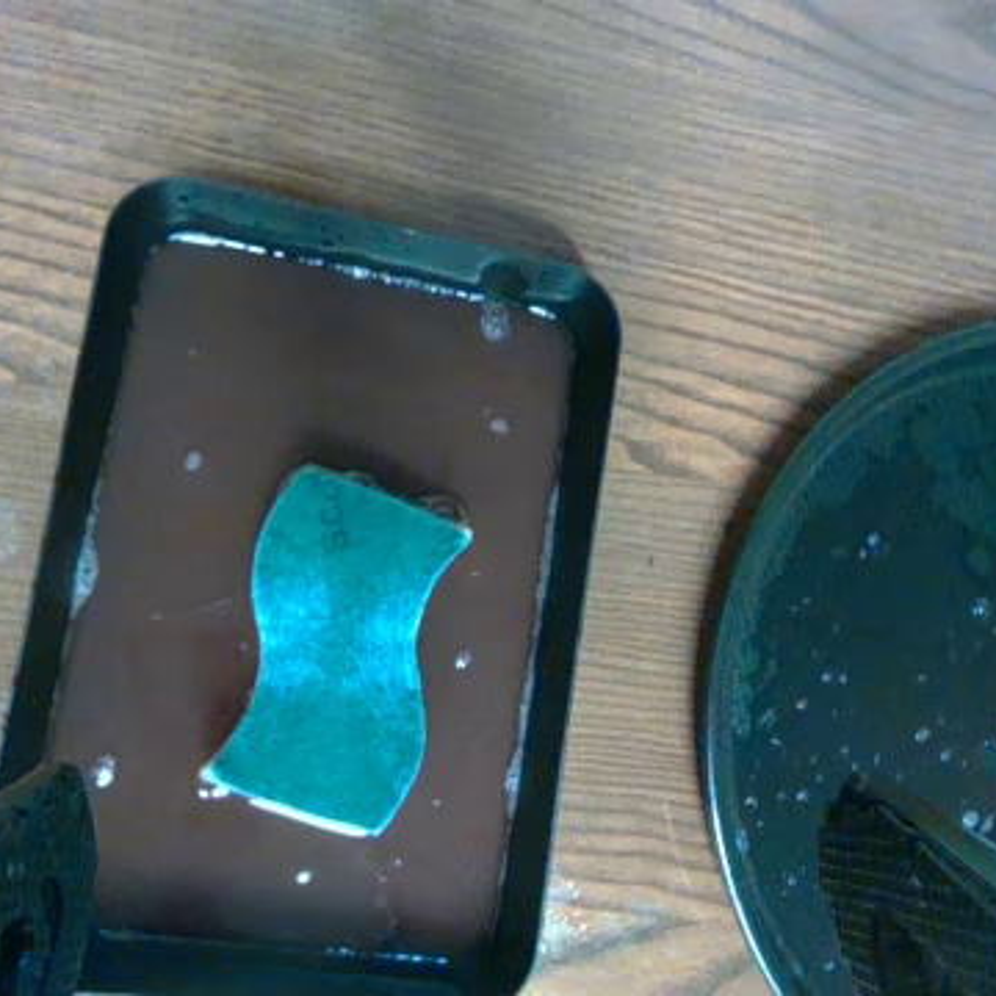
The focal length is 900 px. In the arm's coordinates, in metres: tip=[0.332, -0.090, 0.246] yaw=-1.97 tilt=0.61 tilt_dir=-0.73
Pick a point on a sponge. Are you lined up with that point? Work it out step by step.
Sponge: at (322, 756)
Where the gripper would land if lowered vertically: (310, 669)
Error right in the picture ≈ 0.005 m
Error up in the picture ≈ -0.030 m
Picture right, in the arm's axes = (cos(yaw), sin(yaw)) = (cos(-1.97), sin(-1.97)) = (-0.389, -0.921)
Picture up, in the arm's axes = (-sin(yaw), cos(yaw)) = (0.921, -0.389)
Move = error right × picture right + error up × picture up = 0.005 × (-0.389, -0.921) + (-0.030) × (0.921, -0.389) = (-0.030, 0.007) m
Target = tip + move = (0.332, -0.090) + (-0.030, 0.007) = (0.302, -0.083) m
Distance to move = √((-0.030)² + 0.007²) = 0.031 m
Lined up (within 0.02 m)? 0.031 ≥ 0.02, so no
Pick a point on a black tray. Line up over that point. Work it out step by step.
Black tray: at (228, 217)
Where the gripper would land if lowered vertically: (310, 669)
Error right in the picture ≈ -0.035 m
Error up in the picture ≈ 0.168 m
Picture right, in the arm's axes = (cos(yaw), sin(yaw)) = (cos(-1.97), sin(-1.97)) = (-0.389, -0.921)
Picture up, in the arm's axes = (-sin(yaw), cos(yaw)) = (0.921, -0.389)
Move = error right × picture right + error up × picture up = -0.035 × (-0.389, -0.921) + 0.168 × (0.921, -0.389) = (0.168, -0.033) m
Target = tip + move = (0.332, -0.090) + (0.168, -0.033) = (0.500, -0.123) m
Distance to move = √(0.168² + (-0.033)²) = 0.171 m
Lined up before the move (within 0.02 m)? 0.171 ≥ 0.02, so no
